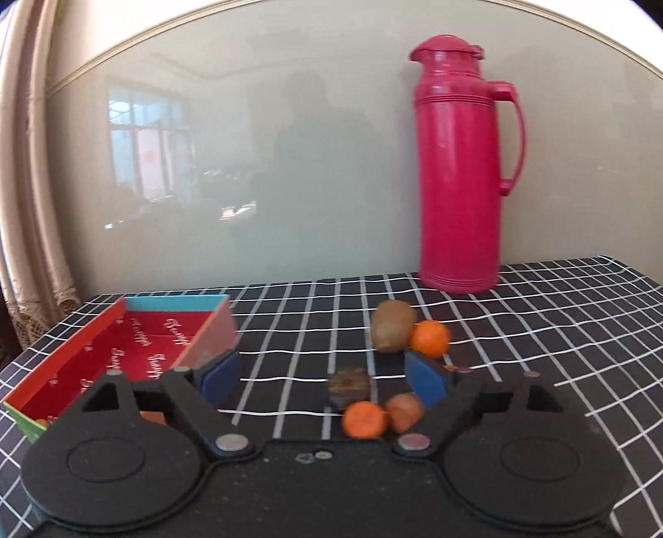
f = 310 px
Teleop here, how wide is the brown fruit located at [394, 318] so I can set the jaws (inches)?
Approximately 1.6 in
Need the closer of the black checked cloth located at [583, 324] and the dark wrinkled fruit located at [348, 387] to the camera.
The dark wrinkled fruit
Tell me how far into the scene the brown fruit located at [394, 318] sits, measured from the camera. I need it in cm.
Approximately 29.5 cm
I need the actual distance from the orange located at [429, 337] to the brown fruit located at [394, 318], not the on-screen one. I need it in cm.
Approximately 3.9 cm
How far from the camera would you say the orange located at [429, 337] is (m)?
Approximately 0.278 m
